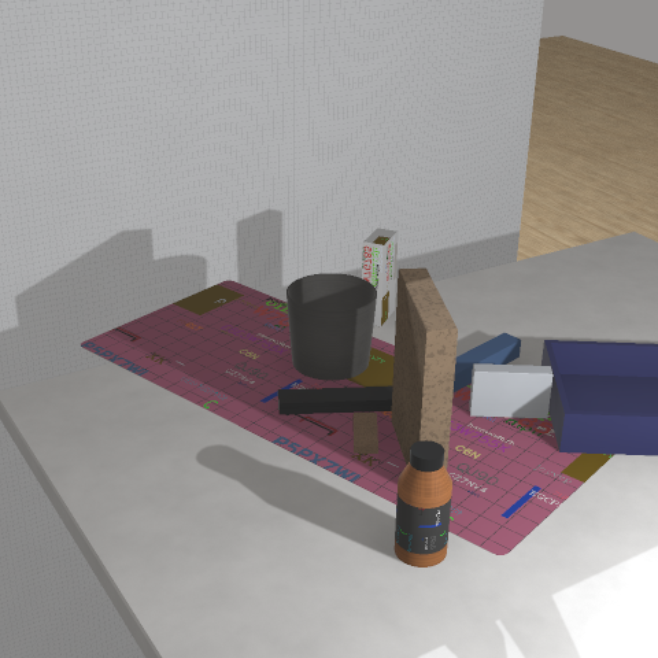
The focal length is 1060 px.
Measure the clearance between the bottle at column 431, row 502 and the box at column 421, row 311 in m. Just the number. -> 0.060
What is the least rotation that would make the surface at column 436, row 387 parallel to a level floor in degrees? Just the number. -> 90
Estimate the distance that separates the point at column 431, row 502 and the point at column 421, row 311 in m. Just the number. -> 0.184
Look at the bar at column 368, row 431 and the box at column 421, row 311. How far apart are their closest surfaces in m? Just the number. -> 0.016
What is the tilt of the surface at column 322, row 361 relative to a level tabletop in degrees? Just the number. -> 85
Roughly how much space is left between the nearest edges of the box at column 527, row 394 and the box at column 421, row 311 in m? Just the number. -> 0.061
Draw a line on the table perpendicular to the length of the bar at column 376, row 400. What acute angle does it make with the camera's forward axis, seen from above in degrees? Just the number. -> 5
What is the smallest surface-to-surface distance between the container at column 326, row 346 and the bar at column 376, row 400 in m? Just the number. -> 0.040
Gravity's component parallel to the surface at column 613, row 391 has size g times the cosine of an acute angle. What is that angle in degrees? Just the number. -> 90
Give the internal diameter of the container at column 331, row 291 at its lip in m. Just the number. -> 0.103
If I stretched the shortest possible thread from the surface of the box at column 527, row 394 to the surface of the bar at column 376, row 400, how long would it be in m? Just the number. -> 0.040
